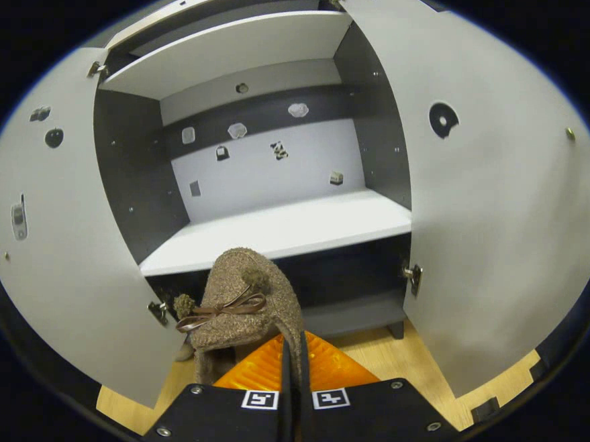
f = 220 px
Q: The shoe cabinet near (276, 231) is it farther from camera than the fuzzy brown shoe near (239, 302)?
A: Yep.
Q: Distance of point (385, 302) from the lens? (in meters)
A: Somewhere near 0.40 m.
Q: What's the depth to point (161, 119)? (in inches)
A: It's 18 in away.
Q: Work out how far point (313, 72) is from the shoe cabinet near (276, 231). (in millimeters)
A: approx 471 mm
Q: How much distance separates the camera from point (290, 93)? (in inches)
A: It's roughly 18 in from the lens.
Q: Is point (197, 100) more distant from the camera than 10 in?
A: Yep.
